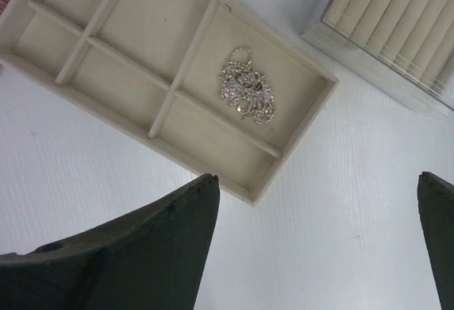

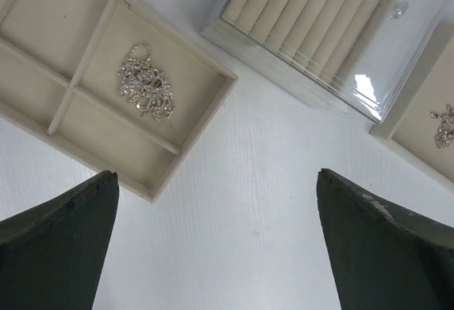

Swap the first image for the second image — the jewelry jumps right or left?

Left.

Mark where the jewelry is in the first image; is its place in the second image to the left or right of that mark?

Left.

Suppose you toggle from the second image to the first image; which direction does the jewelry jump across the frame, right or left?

Right.

